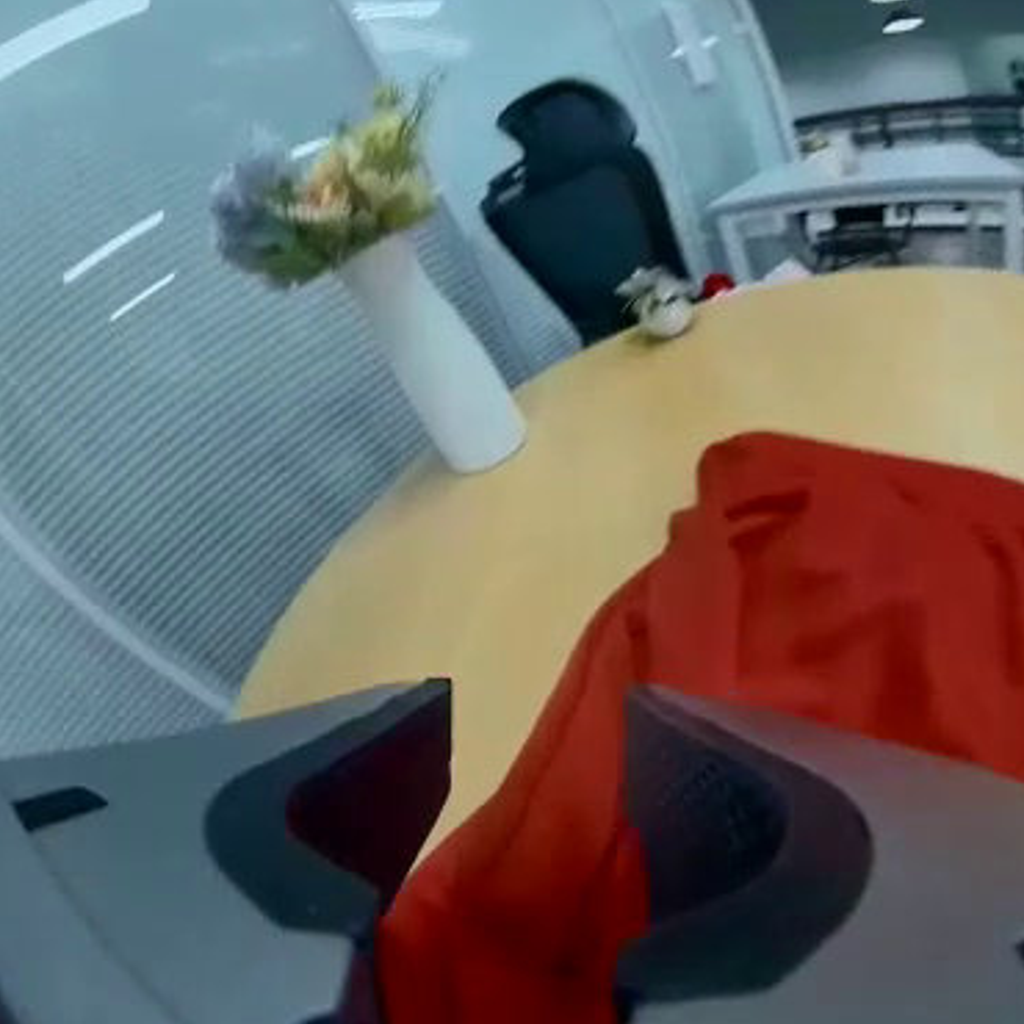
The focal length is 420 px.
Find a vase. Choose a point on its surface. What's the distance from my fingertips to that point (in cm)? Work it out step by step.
Where the fingertips would meet: pixel (514, 679), depth: about 10.7 cm
Vase: pixel (444, 366), depth: about 37.2 cm
Forward = object depth - fingertip depth = 37.2 - 10.7 = 26.5 cm
Right of the fingertips: about -8.1 cm
Down from the fingertips: about -16.0 cm
Straight-line distance = sqrt(forward^2 + right^2 + down^2) = sqrt(26.5^2 + (-8.1)^2 + (-16.0)^2) = 32.0 cm
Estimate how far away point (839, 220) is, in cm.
152.9
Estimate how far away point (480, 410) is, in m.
0.40
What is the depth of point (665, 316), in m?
0.48
